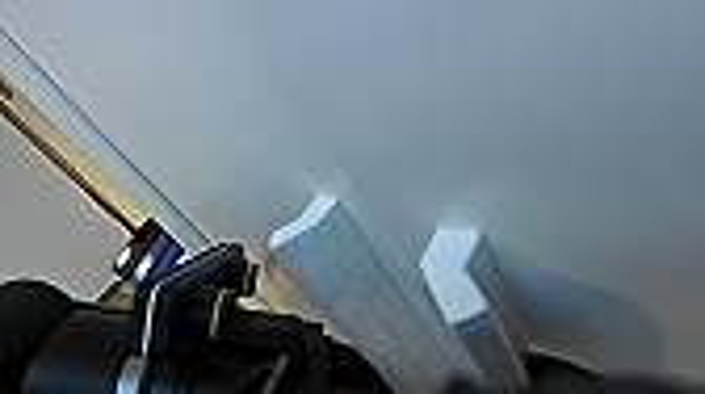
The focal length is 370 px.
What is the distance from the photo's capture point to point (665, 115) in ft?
0.207

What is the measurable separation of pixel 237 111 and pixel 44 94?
268mm

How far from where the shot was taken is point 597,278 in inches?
3.89

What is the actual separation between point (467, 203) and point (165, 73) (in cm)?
14.2

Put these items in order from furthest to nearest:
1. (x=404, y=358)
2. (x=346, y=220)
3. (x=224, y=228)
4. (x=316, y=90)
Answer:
(x=224, y=228) → (x=404, y=358) → (x=346, y=220) → (x=316, y=90)

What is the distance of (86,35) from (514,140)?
0.701 feet

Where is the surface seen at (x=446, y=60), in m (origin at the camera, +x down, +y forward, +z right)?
(-0.031, 0.080, 0.023)

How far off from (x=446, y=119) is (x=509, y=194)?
0.087 feet

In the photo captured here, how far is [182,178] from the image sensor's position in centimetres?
26.9

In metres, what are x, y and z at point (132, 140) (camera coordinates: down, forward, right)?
(-0.046, 0.276, -0.160)

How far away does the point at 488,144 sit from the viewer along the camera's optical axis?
0.293ft

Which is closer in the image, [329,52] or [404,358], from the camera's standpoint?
[329,52]

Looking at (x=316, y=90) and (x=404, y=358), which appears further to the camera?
(x=404, y=358)

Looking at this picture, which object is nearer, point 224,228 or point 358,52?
point 358,52

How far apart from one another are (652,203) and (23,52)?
15.02 inches

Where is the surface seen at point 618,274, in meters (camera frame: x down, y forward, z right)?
(0.019, 0.094, 0.071)

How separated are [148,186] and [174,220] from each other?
0.173ft

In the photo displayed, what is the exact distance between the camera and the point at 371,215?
0.144m

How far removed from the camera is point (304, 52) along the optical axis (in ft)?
0.340

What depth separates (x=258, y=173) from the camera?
0.599ft

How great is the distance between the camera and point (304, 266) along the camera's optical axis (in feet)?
0.500

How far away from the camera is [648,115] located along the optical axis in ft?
0.211

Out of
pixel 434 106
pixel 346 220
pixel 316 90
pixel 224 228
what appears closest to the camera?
pixel 434 106
